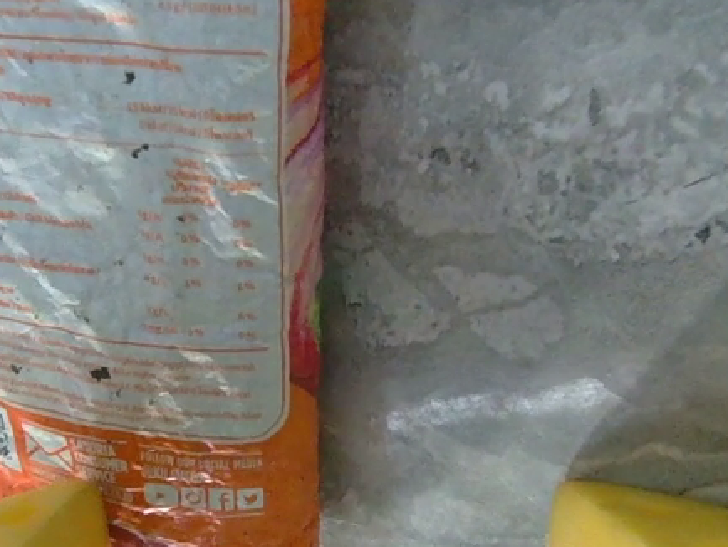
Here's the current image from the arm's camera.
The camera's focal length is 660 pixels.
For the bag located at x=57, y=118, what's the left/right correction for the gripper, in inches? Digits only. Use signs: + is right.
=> -1.2
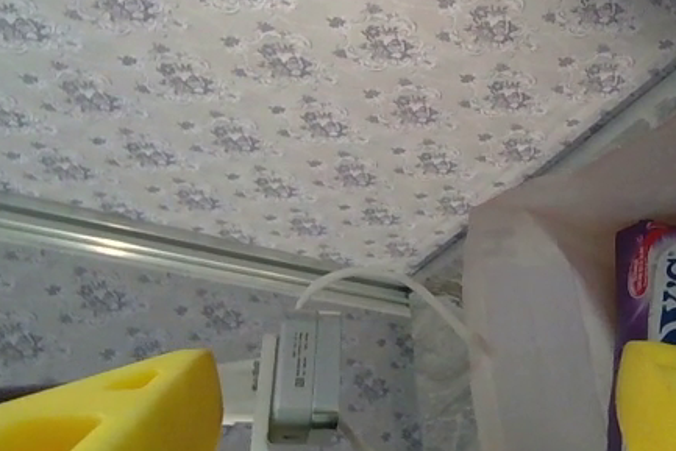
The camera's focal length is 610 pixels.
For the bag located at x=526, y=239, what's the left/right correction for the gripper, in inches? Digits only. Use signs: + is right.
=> +2.1
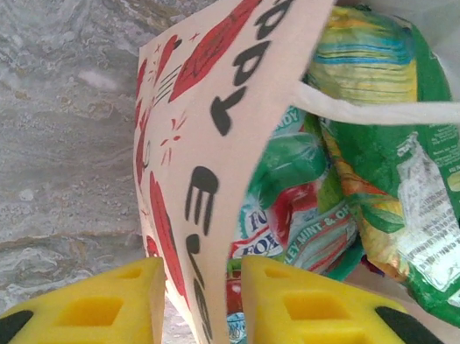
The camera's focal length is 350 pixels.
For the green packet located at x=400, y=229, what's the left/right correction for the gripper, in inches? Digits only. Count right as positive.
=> +3.5
